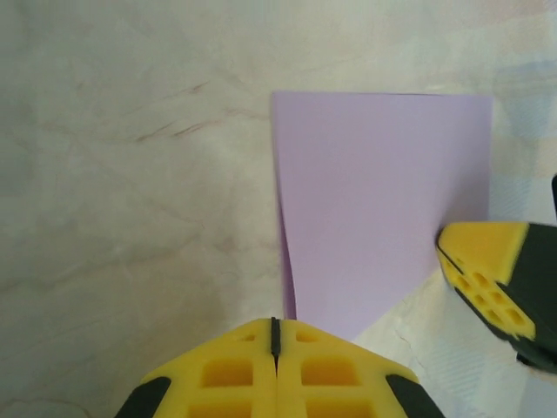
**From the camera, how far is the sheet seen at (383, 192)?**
14.8 cm

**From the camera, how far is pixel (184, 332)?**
9.0 cm

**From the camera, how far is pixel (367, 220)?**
14.2 cm

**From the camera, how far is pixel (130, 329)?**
7.9 cm

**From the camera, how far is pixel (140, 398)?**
5.7 cm

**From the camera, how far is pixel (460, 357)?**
26.2 cm

